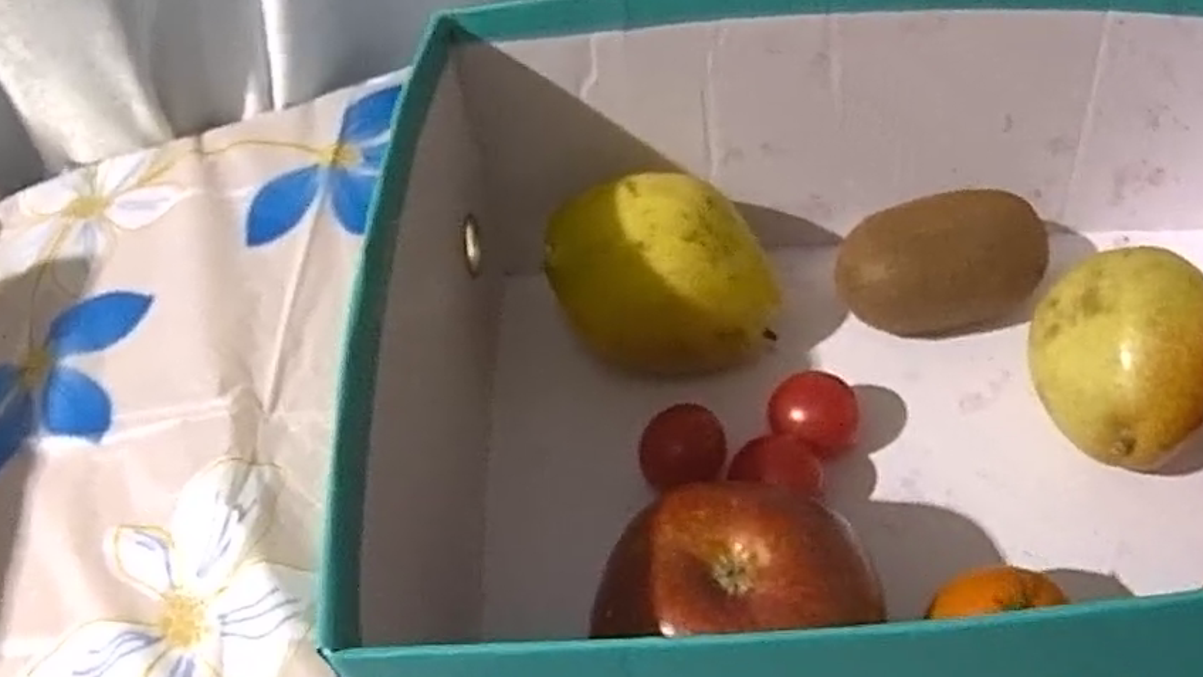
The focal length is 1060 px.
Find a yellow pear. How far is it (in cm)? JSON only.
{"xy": [657, 274], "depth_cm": 30.0}
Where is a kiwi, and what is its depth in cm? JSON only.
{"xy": [941, 263], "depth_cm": 31.4}
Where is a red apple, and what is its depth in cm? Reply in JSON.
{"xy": [735, 565], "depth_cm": 23.2}
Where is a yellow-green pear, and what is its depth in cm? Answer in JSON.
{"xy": [1132, 355], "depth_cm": 26.8}
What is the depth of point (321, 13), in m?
0.423
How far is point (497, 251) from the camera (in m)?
0.358
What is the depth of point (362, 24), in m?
0.438
